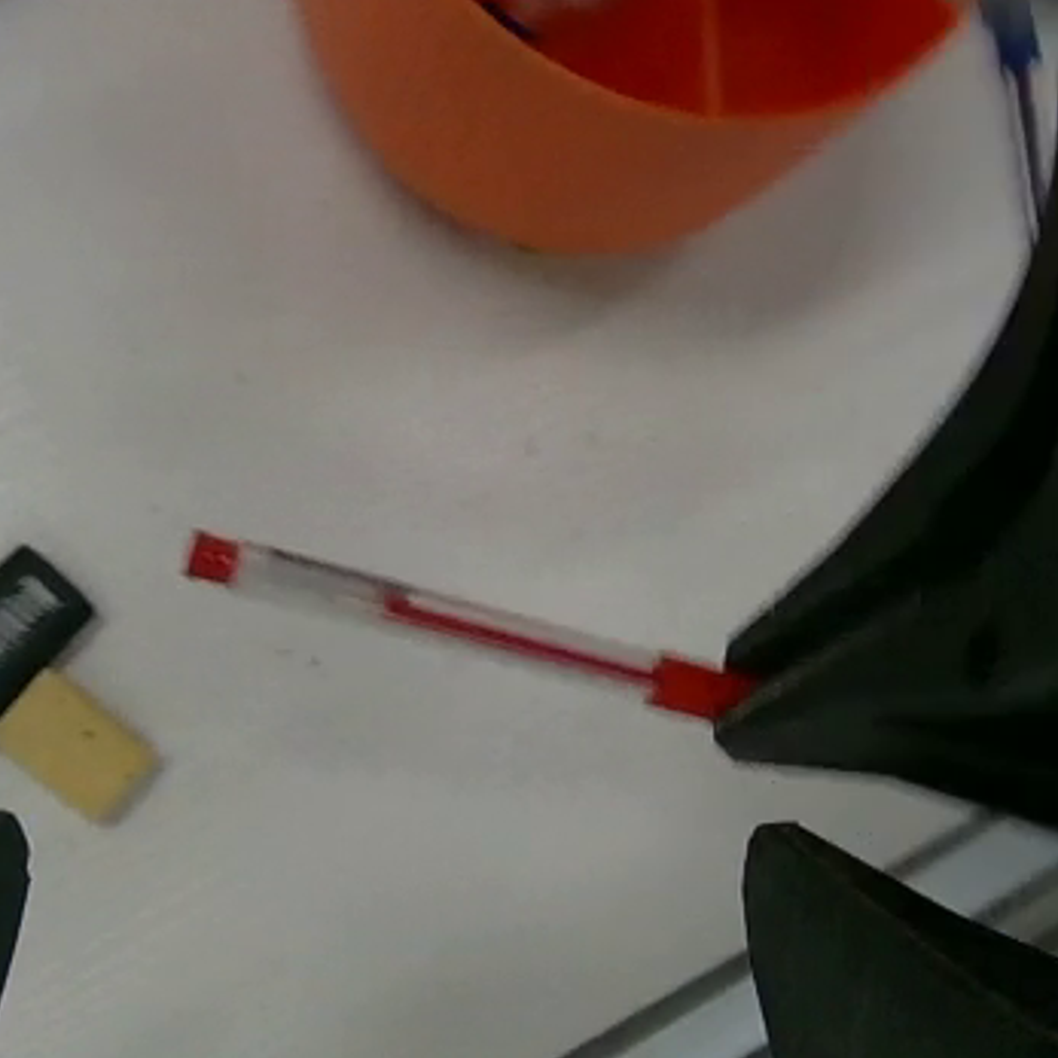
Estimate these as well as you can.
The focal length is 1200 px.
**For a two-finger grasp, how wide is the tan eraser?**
22 millimetres.

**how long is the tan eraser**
33 millimetres.

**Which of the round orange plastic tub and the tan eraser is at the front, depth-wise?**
The round orange plastic tub.

